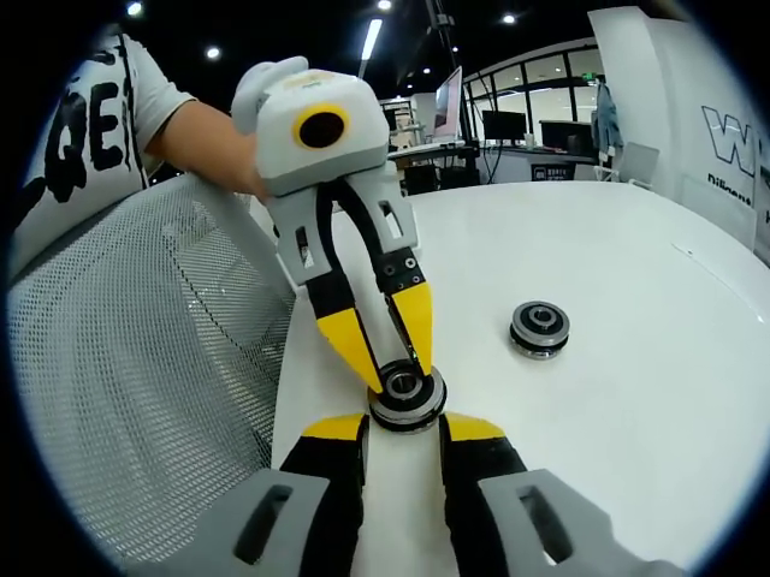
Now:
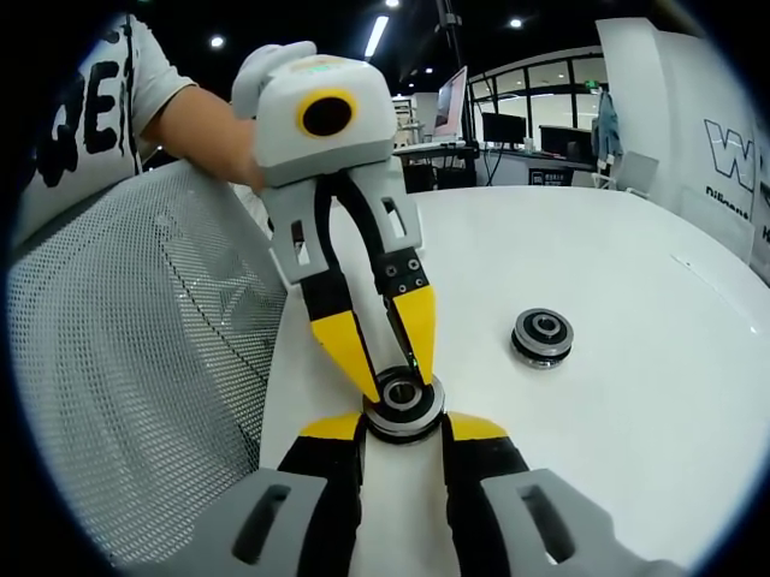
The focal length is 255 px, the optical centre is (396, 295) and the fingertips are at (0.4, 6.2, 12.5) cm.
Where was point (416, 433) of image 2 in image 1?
[418, 421]
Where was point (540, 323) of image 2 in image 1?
[537, 315]
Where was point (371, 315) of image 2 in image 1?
[374, 312]
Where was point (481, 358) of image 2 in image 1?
[480, 350]
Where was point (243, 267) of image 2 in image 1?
[252, 273]
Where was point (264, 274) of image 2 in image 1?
[271, 278]
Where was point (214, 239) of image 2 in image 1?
[223, 247]
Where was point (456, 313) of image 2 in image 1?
[455, 307]
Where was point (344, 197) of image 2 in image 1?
[344, 202]
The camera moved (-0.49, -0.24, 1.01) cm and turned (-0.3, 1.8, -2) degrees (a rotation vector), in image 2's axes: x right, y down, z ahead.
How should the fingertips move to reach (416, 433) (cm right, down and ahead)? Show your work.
Same point in image 1: (418, 421)
Lens distortion: too large to triangulate
Depth ≈ 10.8 cm
Right of the camera ≈ 1.0 cm
Down from the camera ≈ 6.5 cm
Offset = (right, down, depth) - fingertips = (1.0, 6.5, 10.8) - (0.4, 6.2, 12.5) = (0.6, 0.3, -1.7) cm
Would the fingertips close on that exact spot? yes
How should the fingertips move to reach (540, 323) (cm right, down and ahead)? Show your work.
Same point in image 1: (537, 315)
Lens distortion: too large to triangulate
Depth ≈ 14.8 cm
Right of the camera ≈ 9.5 cm
Down from the camera ≈ 1.9 cm
Offset = (right, down, depth) - fingertips = (9.5, 1.9, 14.8) - (0.4, 6.2, 12.5) = (9.1, -4.3, 2.3) cm
Would the fingertips close on that exact spot? no
